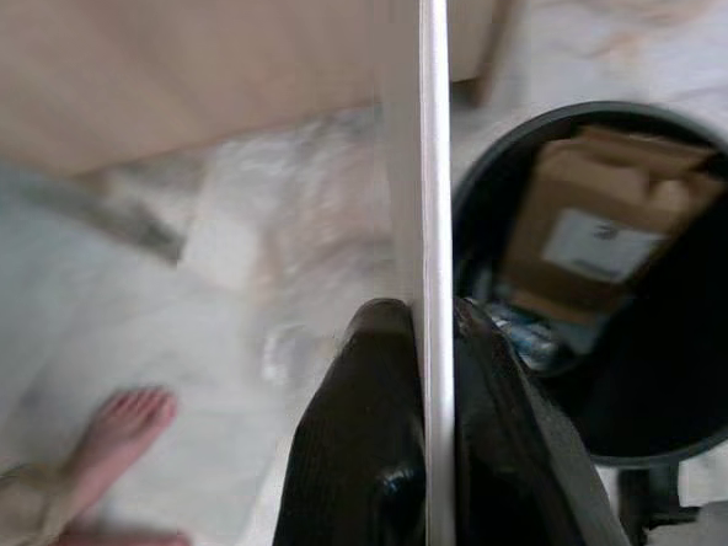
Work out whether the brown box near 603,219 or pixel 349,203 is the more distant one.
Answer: pixel 349,203
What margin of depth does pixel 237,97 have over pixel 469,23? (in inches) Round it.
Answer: 3
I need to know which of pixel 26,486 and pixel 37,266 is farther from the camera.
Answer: pixel 37,266
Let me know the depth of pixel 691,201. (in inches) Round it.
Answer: 17
